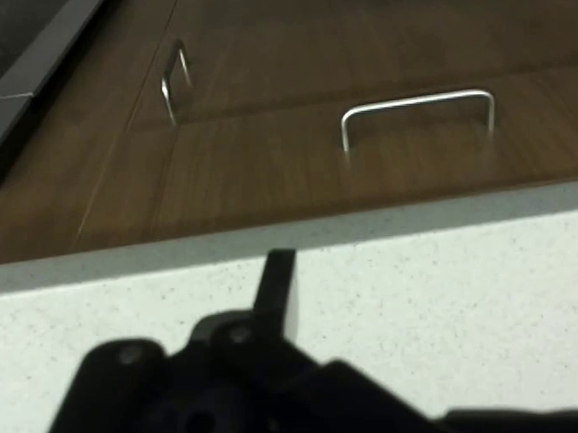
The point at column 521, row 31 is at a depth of 22.0 inches.
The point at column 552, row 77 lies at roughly 18.3 inches from the camera.
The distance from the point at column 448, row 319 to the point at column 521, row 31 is 12.7 inches.
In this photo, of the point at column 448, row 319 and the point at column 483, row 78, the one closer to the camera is the point at column 448, row 319.
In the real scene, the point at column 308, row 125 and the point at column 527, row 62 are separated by 7.7 inches, point to point.
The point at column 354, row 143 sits 17.3 inches from the camera.
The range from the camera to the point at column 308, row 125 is 18.7 inches.
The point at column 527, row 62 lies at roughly 19.8 inches from the camera.
